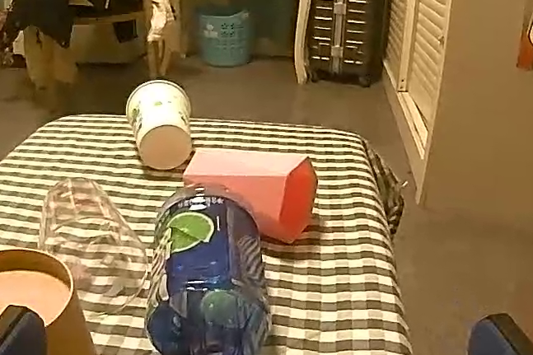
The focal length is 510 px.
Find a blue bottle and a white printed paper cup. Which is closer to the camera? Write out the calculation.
Blue bottle: pixel (208, 317), depth ≈ 25.1 cm
White printed paper cup: pixel (157, 109), depth ≈ 49.2 cm
Comparison: 25.1 < 49.2
Closer to the camera: blue bottle
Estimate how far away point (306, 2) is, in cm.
223.9
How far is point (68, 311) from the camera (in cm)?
19.5
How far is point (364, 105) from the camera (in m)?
2.149
